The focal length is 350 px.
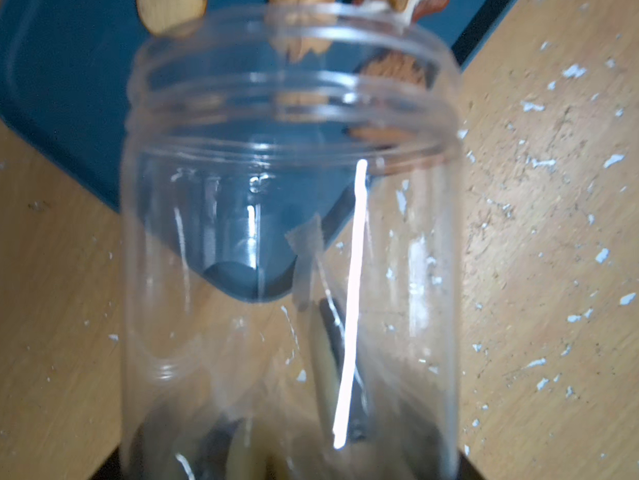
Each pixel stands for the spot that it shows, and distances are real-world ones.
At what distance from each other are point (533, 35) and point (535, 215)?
9.0 centimetres

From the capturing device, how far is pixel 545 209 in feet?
0.695

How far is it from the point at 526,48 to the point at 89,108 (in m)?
0.242

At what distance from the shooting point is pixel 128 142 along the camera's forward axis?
18.6 cm

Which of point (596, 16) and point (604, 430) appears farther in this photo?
point (604, 430)

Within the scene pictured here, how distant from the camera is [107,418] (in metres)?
0.235

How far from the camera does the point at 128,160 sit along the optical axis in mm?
188

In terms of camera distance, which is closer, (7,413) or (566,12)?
(566,12)

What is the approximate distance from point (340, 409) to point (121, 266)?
18.4cm

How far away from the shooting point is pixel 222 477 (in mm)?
64

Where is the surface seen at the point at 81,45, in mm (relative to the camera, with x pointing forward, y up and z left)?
(178, 103, 135)

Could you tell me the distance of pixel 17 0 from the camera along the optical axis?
6.72 inches

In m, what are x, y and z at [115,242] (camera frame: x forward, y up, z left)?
(0.206, -0.001, 0.129)

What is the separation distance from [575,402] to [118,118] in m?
0.321

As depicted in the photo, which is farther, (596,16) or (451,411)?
(451,411)

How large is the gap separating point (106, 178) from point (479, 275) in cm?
22.9

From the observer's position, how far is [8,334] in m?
0.219

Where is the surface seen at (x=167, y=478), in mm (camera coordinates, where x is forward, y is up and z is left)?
(60, -39, 27)

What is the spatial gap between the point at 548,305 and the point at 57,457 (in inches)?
13.67

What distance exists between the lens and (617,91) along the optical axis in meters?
0.199

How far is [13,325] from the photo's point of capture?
21.8 cm
